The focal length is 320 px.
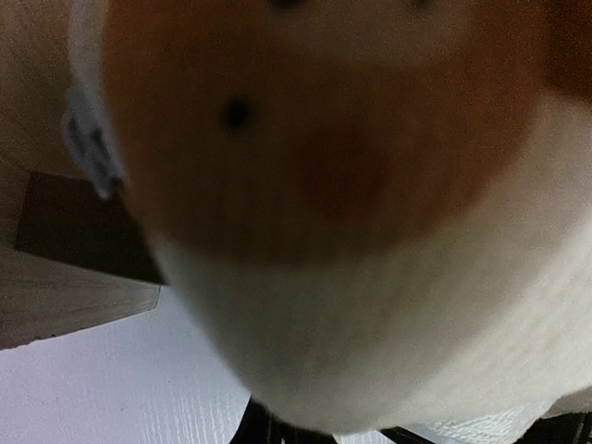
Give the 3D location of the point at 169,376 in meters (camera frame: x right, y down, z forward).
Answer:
(-0.061, 0.082, 0.141)

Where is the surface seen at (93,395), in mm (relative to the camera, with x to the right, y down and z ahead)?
(-104, 97, 129)

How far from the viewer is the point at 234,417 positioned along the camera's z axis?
0.142m

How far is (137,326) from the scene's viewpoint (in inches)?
5.65

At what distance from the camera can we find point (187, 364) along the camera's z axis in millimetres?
145

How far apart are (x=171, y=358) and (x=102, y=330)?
4.0 cm

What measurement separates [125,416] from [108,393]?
1.5 cm

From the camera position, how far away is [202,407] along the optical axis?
0.141 meters

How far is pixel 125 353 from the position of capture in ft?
0.456

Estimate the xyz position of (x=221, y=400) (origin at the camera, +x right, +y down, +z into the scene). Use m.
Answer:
(-0.034, 0.096, 0.144)

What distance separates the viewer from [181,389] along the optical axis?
0.141m

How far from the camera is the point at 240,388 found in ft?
0.482

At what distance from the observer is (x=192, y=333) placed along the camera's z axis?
14.9cm

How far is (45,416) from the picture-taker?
0.118 m
